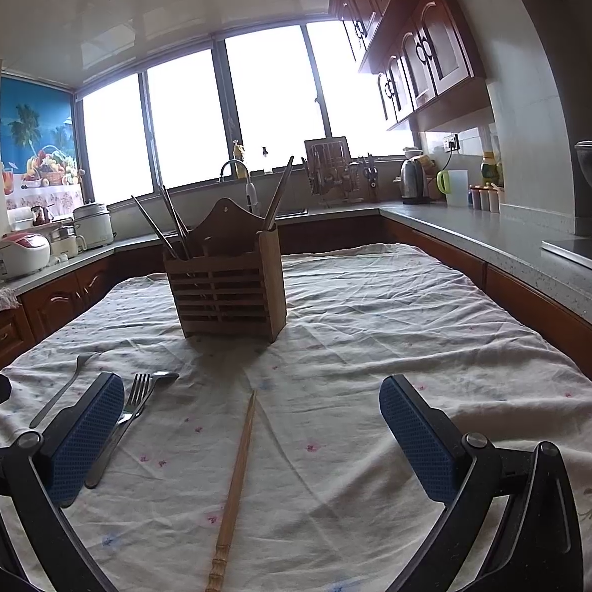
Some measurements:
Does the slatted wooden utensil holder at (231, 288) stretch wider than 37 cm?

No.

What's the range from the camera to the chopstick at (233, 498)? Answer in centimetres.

17.0 cm.

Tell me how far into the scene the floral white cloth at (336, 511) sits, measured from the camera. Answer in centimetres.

14.4 cm.

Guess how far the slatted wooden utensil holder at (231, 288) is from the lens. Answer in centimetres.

39.2 cm.

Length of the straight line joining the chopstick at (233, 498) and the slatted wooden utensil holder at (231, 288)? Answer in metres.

0.261 m.

